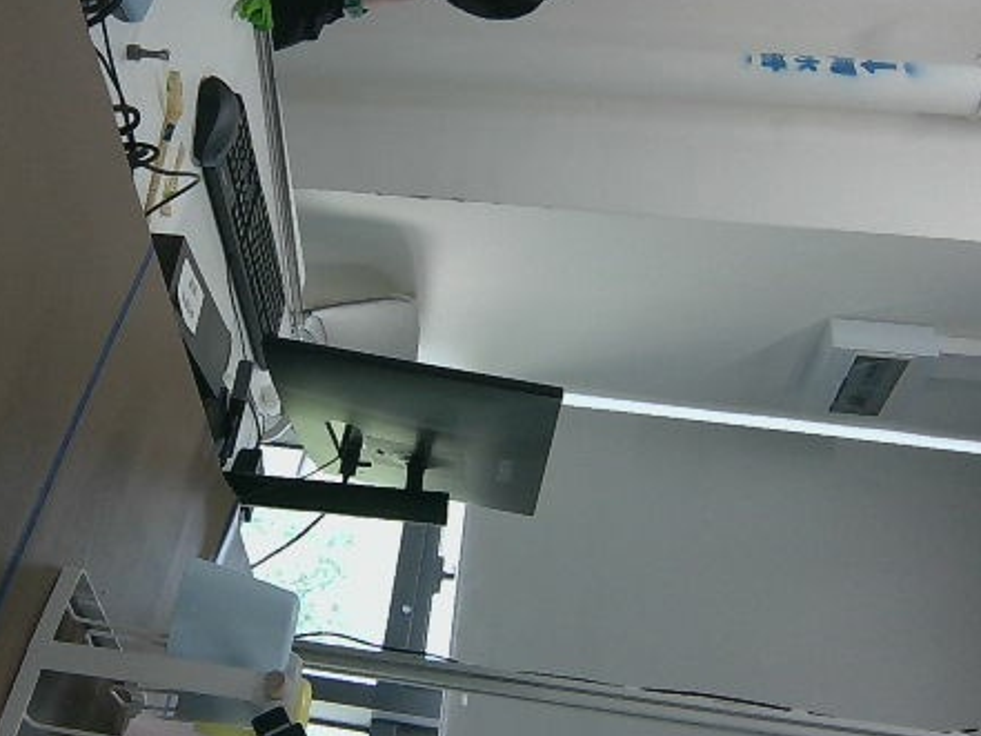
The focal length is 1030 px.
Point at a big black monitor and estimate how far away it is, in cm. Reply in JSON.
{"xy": [428, 432], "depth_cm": 119.8}
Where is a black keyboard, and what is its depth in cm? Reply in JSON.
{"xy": [221, 125], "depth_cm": 122.9}
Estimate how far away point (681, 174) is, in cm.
241.7
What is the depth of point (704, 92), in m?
2.47
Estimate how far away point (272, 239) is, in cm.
156.3
